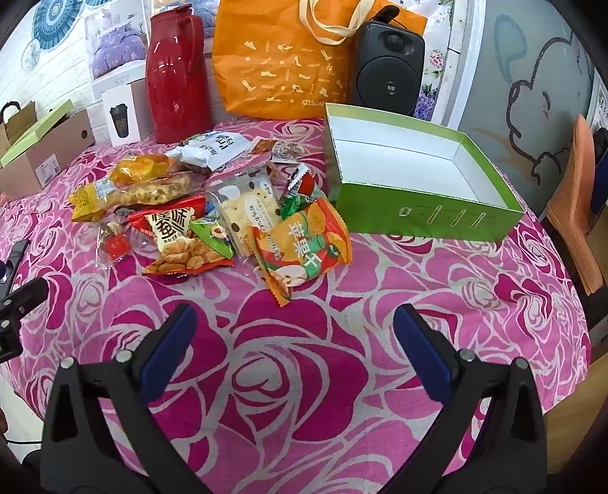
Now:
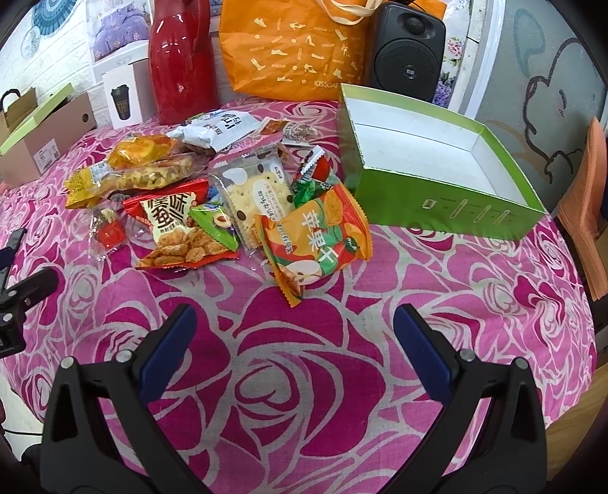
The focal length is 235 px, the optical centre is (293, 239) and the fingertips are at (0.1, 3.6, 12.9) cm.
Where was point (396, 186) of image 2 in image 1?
[374, 197]
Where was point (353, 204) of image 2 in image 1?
[334, 215]
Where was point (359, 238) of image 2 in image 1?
[341, 244]
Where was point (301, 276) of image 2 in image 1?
[288, 278]
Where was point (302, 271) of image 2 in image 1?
[289, 274]
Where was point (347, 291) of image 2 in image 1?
[331, 292]
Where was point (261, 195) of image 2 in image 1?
[252, 209]
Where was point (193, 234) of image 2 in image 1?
[193, 244]
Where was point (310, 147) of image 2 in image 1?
[297, 164]
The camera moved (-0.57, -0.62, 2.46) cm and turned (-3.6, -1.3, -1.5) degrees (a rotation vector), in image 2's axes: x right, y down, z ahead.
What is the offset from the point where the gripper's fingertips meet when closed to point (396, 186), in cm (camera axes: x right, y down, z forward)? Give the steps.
Same point in image 1: (374, 197)
Lens distortion: too large to triangulate
Estimated depth ~ 17.6 cm
Right of the camera ~ 8.5 cm
Down from the camera ~ -4.3 cm
From the fingertips = (right, down, depth) - fingertips = (8.5, -4.3, 17.6) - (0.1, 3.6, 12.9) = (8.4, -7.9, 4.7) cm
Would closing now pinch that exact spot? no
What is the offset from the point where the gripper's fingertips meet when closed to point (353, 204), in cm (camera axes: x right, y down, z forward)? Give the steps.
Same point in image 1: (334, 215)
Lens distortion: too large to triangulate
Estimated depth ~ 19.3 cm
Right of the camera ~ 5.1 cm
Down from the camera ~ -3.0 cm
From the fingertips = (right, down, depth) - fingertips = (5.1, -3.0, 19.3) - (0.1, 3.6, 12.9) = (5.0, -6.6, 6.4) cm
Would closing now pinch that exact spot? no
